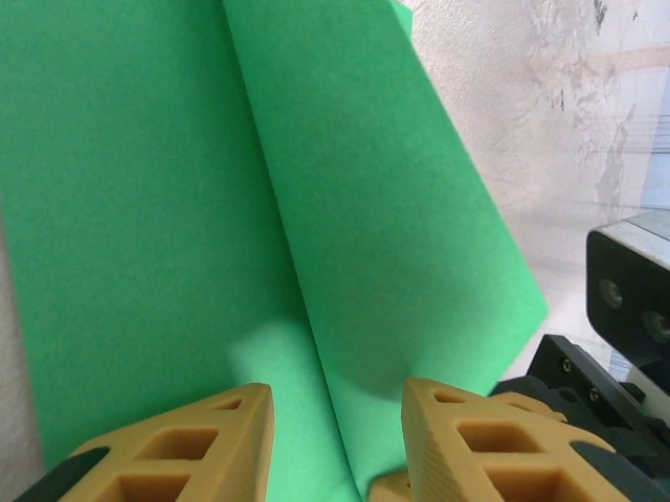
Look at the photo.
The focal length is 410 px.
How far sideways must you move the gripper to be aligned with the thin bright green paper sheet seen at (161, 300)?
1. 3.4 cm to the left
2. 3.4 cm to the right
1.
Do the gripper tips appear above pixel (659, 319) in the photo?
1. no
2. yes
1.
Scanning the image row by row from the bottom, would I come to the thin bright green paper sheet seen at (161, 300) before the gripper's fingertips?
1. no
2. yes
1.
